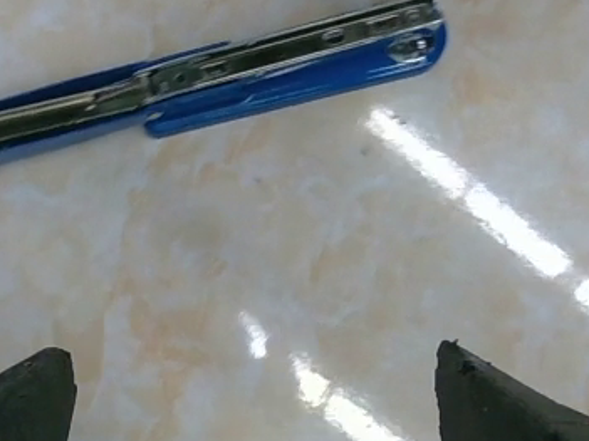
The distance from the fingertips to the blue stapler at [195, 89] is 17 centimeters.
